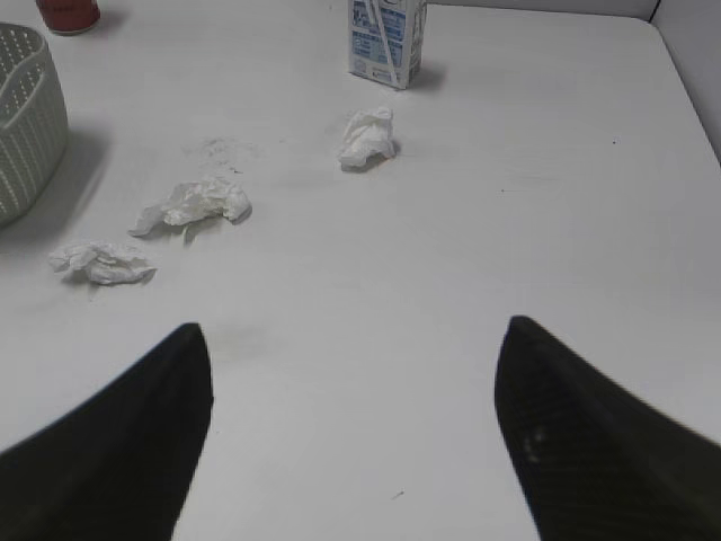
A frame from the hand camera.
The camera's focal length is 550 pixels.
**Question:** Follow the gripper's pointing line: does it get within 2.6 centimeters of the blue-and-white drink carton seen at column 386, row 42? (Y/N)
Not visible? Then just say "absent".
**Answer:** N

